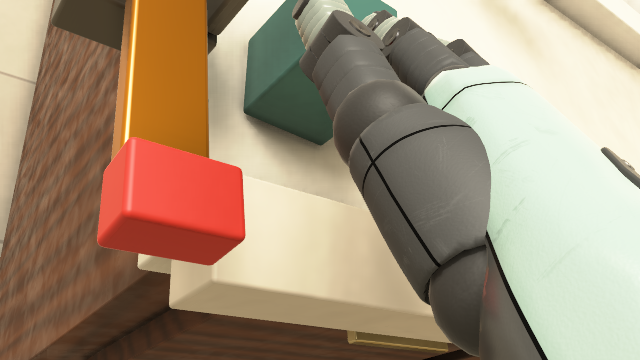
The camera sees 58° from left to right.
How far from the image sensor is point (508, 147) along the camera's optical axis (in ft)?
0.342

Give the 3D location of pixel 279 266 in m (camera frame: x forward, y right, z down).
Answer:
(0.238, -0.017, 0.036)

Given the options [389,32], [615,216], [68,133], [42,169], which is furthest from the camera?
[42,169]

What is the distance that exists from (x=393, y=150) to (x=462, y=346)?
0.038 metres

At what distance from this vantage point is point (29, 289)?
75.7 cm

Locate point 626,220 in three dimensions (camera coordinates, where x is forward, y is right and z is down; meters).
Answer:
(0.082, 0.044, 0.006)

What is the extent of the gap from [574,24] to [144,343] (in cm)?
58.2

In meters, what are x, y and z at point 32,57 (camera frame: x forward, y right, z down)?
(1.211, -0.600, -0.256)

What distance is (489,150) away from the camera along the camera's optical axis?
0.107 meters

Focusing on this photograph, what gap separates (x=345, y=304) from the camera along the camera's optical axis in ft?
0.835

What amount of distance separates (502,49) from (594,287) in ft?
1.568

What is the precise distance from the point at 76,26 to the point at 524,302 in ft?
0.676

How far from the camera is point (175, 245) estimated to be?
0.153 meters

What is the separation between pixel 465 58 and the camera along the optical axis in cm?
18.5

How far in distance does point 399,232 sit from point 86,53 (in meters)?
0.832

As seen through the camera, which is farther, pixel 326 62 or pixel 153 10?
pixel 153 10

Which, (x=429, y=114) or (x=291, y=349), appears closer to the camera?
(x=429, y=114)

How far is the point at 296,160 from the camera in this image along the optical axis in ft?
0.980

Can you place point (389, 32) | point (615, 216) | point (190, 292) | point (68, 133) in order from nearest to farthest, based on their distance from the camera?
1. point (615, 216)
2. point (389, 32)
3. point (190, 292)
4. point (68, 133)

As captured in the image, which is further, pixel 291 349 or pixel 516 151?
pixel 291 349

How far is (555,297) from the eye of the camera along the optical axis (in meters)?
0.079

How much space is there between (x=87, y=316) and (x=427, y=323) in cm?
35.9

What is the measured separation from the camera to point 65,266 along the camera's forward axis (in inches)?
25.06
